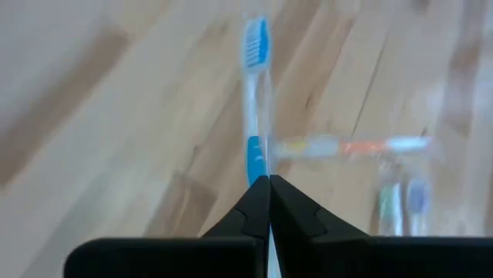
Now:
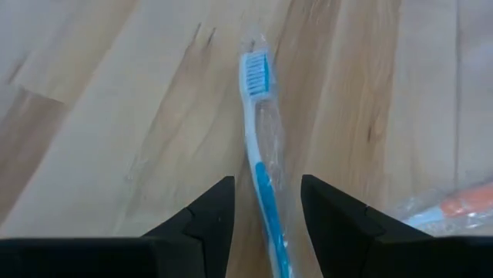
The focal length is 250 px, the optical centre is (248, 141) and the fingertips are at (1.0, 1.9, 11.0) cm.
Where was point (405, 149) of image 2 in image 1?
[327, 111]
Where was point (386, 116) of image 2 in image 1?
[322, 92]
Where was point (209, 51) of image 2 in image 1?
[223, 30]
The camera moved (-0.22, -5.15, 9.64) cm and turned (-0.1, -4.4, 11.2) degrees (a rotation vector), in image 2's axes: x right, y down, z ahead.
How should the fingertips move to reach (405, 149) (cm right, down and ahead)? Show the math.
Match in image 1: (327, 111)
Lens distortion: small
Without the rotation = (327, 111) rotated by (0.1, 4.4, -11.2) degrees = (341, 93)
Disparity in x = 341 − 405 = -64 px
Pixels from centre = 341 − 248 = 93 px
Depth = (focal length × move right − pixels from centre × move ahead) ÷ disparity = (250 × (-0.22) − 93 × 9.64) ÷ (-64) = (-55 − 896.52) ÷ (-64) = -951.52 ÷ (-64) = 14.9 cm
Right of the camera = (x − centre x) × depth ÷ focal length = (405 − 248) × 14.9 ÷ 250 = 9.4 cm
Down from the camera = (y − centre y) × depth ÷ focal length = (149 − 141) × 14.9 ÷ 250 = 0.5 cm
From the fingertips = (right, down, depth) − fingertips = (9.4, 0.5, 14.9) − (1.0, 1.9, 11.0) = (8.4, -1.4, 3.9) cm
Would the fingertips close on that exact spot? no
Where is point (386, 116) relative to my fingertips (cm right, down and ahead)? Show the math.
Match in image 1: (322, 92)
Lens distortion: small
Without the rotation = (322, 92) rotated by (0.1, 4.4, -11.2) degrees = (332, 75)
Disparity in x = 332 − 386 = -54 px
Pixels from centre = 332 − 248 = 84 px
Depth = (focal length × move right − pixels from centre × move ahead) ÷ disparity = (250 × (-0.22) − 84 × 9.64) ÷ (-54) = (-55 − 809.76) ÷ (-54) = -864.76 ÷ (-54) = 16.0 cm
Right of the camera = (x − centre x) × depth ÷ focal length = (386 − 248) × 16.0 ÷ 250 = 8.8 cm
Down from the camera = (y − centre y) × depth ÷ focal length = (116 − 141) × 16.0 ÷ 250 = -1.6 cm
From the fingertips = (right, down, depth) − fingertips = (8.8, -1.6, 16.0) − (1.0, 1.9, 11.0) = (7.8, -3.5, 5.0) cm
Would the fingertips close on that exact spot? no
